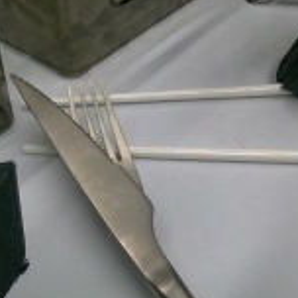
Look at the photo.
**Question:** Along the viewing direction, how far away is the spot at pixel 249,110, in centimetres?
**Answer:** About 23.9 centimetres from the camera.

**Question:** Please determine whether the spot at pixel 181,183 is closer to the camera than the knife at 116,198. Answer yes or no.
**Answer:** no

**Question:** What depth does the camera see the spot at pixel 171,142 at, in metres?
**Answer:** It's about 0.220 metres away.

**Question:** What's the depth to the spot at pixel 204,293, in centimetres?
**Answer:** Looks like 16.5 centimetres.

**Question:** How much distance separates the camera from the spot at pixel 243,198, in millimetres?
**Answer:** Depth: 197 millimetres.

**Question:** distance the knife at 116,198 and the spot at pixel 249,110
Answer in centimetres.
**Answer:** Best guess: 10.4 centimetres.

